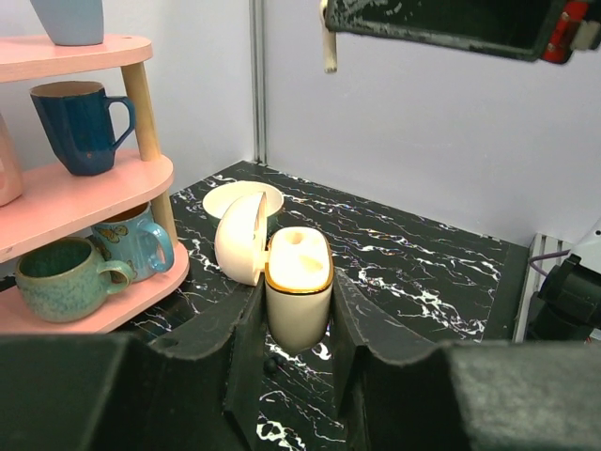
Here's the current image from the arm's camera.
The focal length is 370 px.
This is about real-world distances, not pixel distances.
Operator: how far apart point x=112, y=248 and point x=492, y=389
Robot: That's roughly 57.1 centimeters.
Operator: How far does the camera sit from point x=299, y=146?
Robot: 99.8 centimeters.
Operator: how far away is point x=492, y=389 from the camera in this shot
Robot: Depth: 3.2 centimeters.
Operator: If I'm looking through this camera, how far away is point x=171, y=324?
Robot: Maybe 54.0 centimeters.
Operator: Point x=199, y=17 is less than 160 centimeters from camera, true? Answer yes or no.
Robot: yes
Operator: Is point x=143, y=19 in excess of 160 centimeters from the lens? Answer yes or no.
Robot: no
